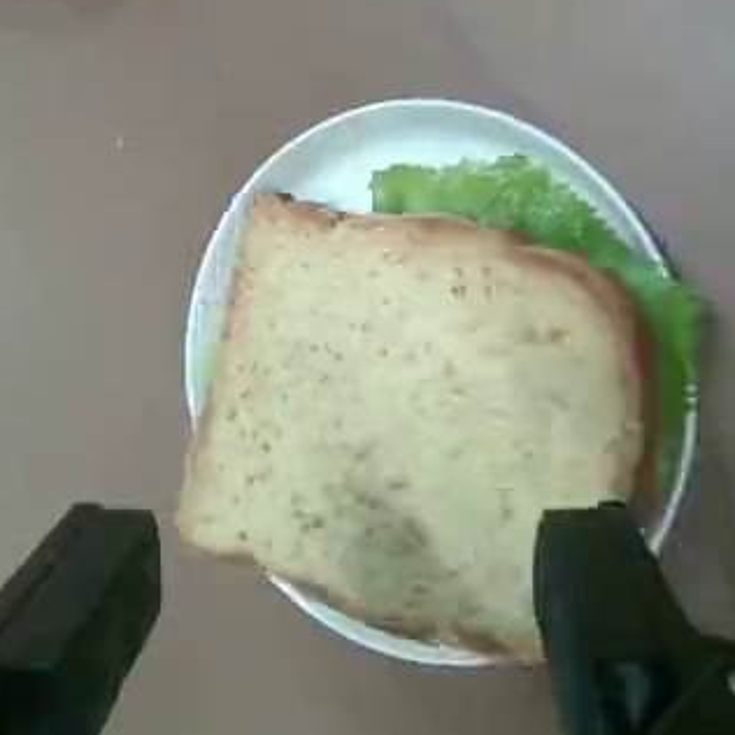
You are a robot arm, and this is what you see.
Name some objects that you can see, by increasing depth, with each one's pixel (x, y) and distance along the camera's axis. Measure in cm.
bread slice: [396, 408], 24.3 cm
green lettuce leaf: [517, 194], 27.8 cm
white round plate: [333, 161], 31.7 cm

